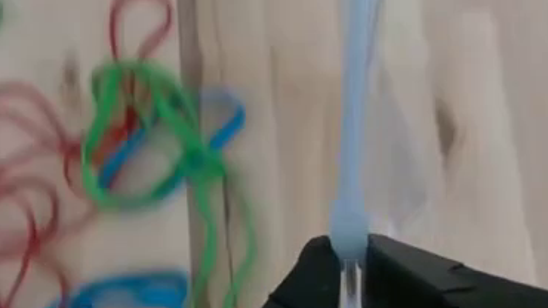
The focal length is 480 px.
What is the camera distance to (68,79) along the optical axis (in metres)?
0.23

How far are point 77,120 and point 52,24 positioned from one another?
1.92 inches

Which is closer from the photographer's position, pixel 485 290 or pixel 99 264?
pixel 485 290

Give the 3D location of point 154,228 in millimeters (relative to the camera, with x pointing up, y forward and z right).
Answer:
(-34, 218, -54)

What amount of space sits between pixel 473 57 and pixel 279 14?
11.1 centimetres

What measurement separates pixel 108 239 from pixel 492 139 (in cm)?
20.1

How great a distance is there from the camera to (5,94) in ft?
0.73

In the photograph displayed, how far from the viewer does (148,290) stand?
0.21 meters

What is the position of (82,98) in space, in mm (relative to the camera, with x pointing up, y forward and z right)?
(25, 227, -88)

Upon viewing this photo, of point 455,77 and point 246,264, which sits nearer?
point 246,264

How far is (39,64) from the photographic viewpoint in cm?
22.7

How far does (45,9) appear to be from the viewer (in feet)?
0.77

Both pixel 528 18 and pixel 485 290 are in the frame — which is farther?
pixel 528 18

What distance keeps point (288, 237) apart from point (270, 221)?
1.1 cm

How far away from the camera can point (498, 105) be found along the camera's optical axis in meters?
0.26

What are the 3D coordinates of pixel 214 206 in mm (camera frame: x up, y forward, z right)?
(-25, 224, -28)

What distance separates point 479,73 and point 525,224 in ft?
0.28

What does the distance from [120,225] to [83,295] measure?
0.03 meters

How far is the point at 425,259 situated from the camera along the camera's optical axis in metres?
0.08

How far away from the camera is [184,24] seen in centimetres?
24.2

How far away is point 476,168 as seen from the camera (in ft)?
0.82

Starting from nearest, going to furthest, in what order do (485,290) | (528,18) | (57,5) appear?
1. (485,290)
2. (57,5)
3. (528,18)

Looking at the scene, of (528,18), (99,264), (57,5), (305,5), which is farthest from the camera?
(528,18)
